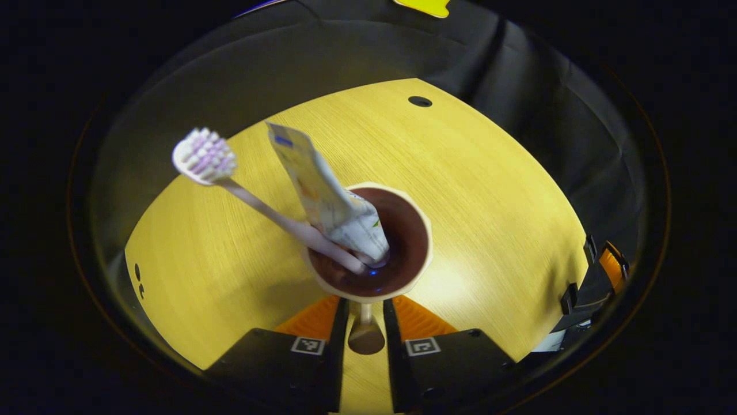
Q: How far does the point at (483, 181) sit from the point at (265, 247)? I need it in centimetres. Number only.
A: 36.2
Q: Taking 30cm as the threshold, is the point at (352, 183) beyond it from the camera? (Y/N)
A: N.
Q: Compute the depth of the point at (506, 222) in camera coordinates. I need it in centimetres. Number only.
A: 24.2
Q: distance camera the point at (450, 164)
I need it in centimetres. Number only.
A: 27.8
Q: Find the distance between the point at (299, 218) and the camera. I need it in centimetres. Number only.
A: 23.0
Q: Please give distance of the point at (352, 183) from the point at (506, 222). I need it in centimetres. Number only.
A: 26.1
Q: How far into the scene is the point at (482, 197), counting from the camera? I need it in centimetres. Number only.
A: 26.1
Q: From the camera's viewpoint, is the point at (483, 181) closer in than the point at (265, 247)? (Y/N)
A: N.
